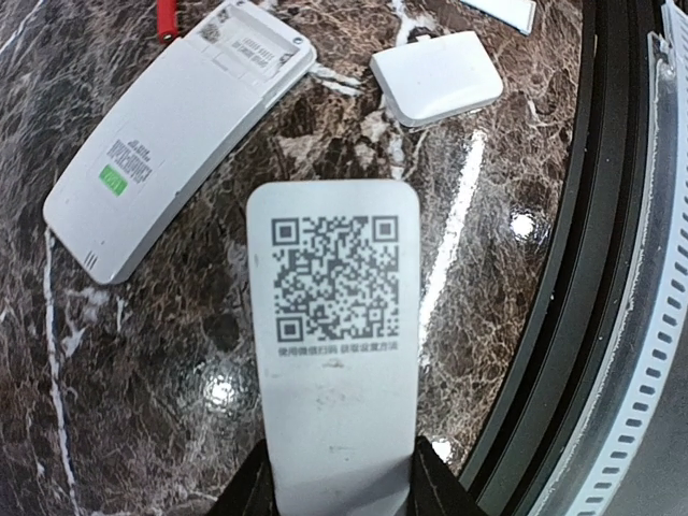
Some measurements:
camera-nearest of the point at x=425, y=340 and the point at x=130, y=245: The point at x=130, y=245.
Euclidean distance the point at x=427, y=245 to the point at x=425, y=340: 0.041 metres.
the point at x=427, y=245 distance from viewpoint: 0.153 metres.
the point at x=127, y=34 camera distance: 0.147 metres.
